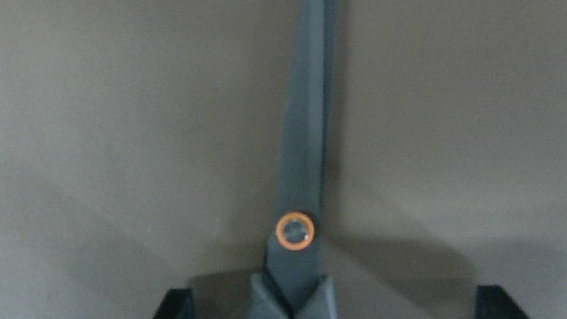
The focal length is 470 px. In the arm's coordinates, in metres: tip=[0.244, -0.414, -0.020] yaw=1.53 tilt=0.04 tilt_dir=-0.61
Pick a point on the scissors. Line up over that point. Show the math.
Scissors: pixel (300, 191)
Where the gripper would land: (331, 300)
Offset right in the picture ≈ -0.010 m
Offset up in the picture ≈ 0.045 m
Picture right, in the arm's axes = (cos(yaw), sin(yaw)) = (cos(1.53), sin(1.53)) = (0.041, 0.999)
Picture up, in the arm's axes = (-sin(yaw), cos(yaw)) = (-0.999, 0.041)
Move = offset right × picture right + offset up × picture up = -0.010 × (0.041, 0.999) + 0.045 × (-0.999, 0.041) = (-0.045, -0.008) m
Goal = tip + move = (0.244, -0.414) + (-0.045, -0.008) = (0.199, -0.422) m
Length of the move = √((-0.045)² + (-0.008)²) = 0.046 m
Lined up before the move (within 0.02 m)? 0.046 ≥ 0.02, so no
